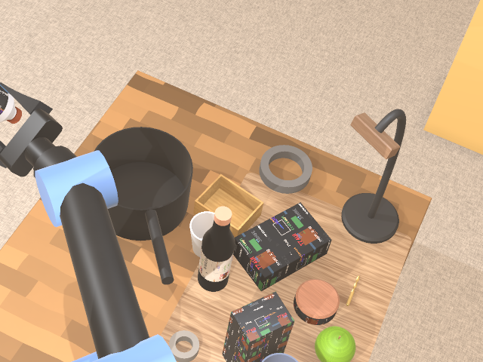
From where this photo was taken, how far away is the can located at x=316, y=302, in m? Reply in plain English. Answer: It's about 1.66 m away.
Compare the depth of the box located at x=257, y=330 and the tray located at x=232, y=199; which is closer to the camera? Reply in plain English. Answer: It looks like the box is nearer.
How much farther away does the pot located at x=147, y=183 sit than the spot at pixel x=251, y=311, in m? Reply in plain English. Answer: Approximately 0.34 m.
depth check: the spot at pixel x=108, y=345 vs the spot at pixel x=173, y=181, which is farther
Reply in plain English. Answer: The spot at pixel x=173, y=181 is the more distant one.
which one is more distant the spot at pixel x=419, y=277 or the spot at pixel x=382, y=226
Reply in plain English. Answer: The spot at pixel x=419, y=277 is more distant.
